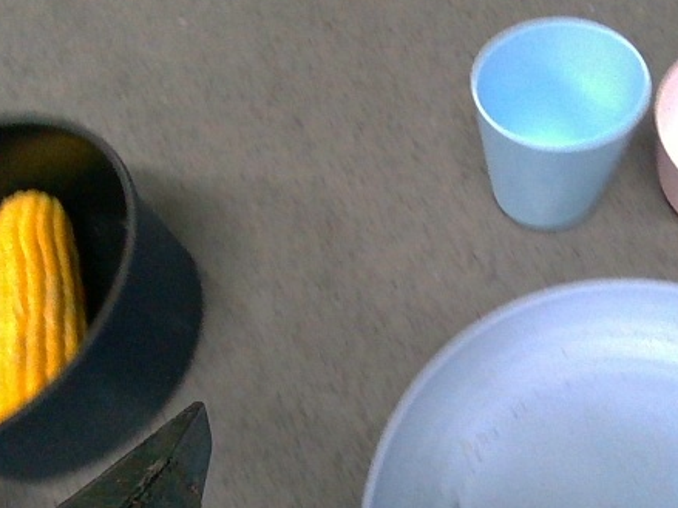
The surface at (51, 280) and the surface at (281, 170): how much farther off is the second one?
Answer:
5.4 cm
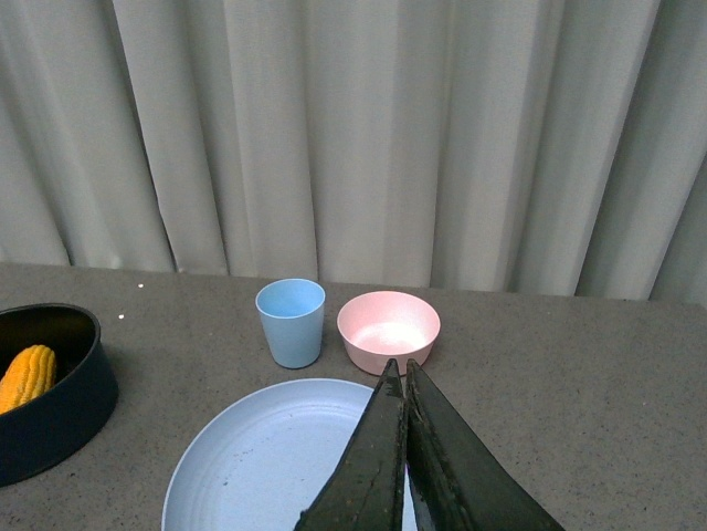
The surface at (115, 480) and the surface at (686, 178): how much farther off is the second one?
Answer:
15.0 cm
